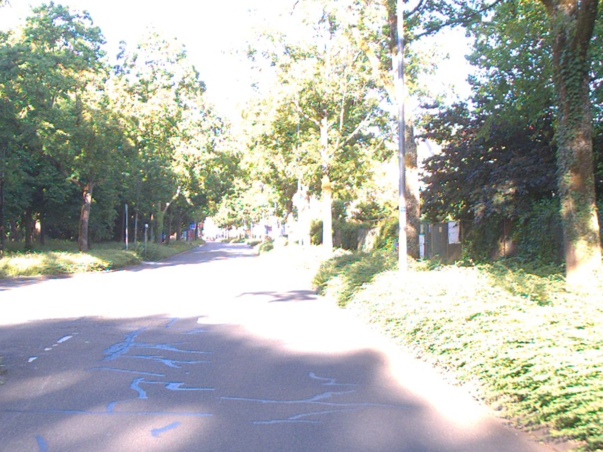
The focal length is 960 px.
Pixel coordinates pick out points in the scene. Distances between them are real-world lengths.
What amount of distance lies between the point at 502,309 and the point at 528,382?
1872 mm

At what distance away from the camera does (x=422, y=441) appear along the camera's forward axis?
7162 millimetres

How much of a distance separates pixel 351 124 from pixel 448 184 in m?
18.2

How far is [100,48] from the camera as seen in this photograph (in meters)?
49.7

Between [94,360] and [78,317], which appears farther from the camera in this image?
[78,317]

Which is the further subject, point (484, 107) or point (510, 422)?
point (484, 107)

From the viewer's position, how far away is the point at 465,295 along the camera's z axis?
11.8 metres

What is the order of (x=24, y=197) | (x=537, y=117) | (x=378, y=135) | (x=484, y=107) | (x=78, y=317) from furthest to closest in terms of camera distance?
(x=24, y=197), (x=378, y=135), (x=484, y=107), (x=537, y=117), (x=78, y=317)

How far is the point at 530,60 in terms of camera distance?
2531 centimetres

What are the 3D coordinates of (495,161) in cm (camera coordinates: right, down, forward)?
(620, -198, 3129)

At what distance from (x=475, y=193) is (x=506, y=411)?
21607 mm

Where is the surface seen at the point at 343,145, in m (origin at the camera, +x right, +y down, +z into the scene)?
(1.81, -3.38, 42.26)

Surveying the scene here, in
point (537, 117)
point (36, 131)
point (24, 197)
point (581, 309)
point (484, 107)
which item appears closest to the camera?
point (581, 309)

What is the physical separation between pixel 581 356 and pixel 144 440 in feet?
10.6

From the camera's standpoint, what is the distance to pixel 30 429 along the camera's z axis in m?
7.29

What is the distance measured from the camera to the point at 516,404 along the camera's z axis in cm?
828

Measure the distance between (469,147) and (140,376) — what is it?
21.9 meters

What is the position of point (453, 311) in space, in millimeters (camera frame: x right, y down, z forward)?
(1717, 923, 11033)

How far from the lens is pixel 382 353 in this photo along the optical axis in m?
12.3

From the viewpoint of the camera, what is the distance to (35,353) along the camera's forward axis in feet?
38.5

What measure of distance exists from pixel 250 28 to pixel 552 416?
3457cm

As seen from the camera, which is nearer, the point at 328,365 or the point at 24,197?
the point at 328,365

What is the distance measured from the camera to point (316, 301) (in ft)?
70.2
